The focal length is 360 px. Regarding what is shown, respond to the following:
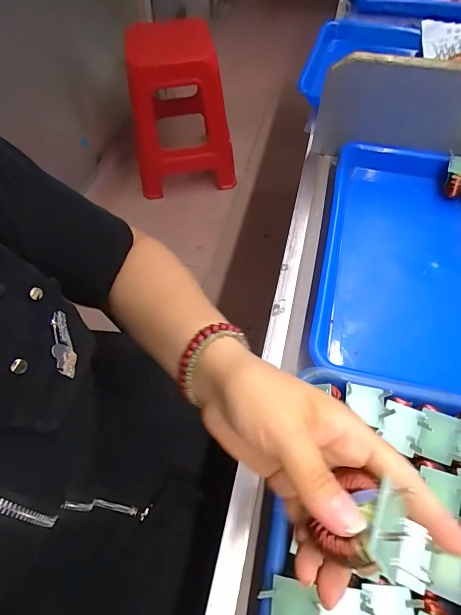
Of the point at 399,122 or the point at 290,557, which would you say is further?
the point at 399,122

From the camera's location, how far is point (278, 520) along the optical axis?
26.0cm

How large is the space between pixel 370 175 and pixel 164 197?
3.533ft

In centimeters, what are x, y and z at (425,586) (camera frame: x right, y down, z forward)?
(12.5, 17.9, 23.2)

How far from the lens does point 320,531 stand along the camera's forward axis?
0.558 ft

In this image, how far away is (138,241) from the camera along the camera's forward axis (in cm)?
32.8

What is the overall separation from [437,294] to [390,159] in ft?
0.637

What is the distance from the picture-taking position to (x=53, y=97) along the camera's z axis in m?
1.193

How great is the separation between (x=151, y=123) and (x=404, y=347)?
122.3 cm

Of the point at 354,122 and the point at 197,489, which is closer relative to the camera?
the point at 197,489

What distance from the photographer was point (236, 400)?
18.2cm

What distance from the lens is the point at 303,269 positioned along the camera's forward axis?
0.507m

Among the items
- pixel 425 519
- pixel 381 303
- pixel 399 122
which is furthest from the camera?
pixel 399 122

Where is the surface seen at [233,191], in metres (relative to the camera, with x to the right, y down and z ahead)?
(0.012, -0.460, 1.435)

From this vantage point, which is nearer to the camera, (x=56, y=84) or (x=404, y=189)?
(x=404, y=189)

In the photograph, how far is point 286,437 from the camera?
0.168 metres

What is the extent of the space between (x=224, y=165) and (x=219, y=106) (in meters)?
0.202

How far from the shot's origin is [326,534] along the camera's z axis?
16.8cm

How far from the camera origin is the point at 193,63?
1.136m

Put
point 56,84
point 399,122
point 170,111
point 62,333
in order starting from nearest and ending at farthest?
point 62,333
point 399,122
point 56,84
point 170,111

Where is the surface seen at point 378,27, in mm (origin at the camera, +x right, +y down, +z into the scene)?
(258, -486, 630)

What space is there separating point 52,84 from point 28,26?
0.516ft

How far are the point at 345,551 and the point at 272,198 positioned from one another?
1333mm
